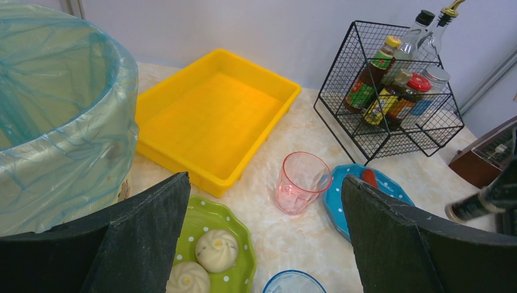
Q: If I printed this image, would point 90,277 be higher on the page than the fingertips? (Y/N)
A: N.
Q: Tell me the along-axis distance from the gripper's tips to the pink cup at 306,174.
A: Around 18.5 cm forward.
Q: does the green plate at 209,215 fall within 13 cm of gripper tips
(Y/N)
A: N
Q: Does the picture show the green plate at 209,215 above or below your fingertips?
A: The green plate at 209,215 appears below the fingertips in the picture.
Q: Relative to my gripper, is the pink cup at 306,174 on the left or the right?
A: Right for the pink cup at 306,174.
